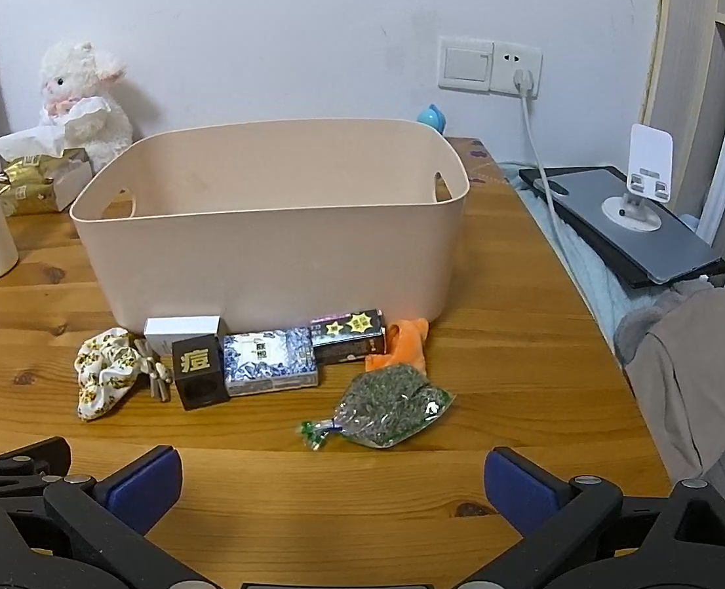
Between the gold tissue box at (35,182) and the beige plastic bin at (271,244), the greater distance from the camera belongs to the gold tissue box.
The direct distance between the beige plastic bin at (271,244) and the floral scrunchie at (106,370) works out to 14.6cm.
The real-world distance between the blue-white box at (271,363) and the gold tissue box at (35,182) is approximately 50.9cm.
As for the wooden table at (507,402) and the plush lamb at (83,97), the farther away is the plush lamb.
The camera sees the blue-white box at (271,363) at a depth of 32.6cm.
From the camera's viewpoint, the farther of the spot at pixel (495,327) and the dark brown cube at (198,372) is the spot at pixel (495,327).
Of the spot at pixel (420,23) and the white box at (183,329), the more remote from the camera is the spot at pixel (420,23).
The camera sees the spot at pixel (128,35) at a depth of 65.5cm.
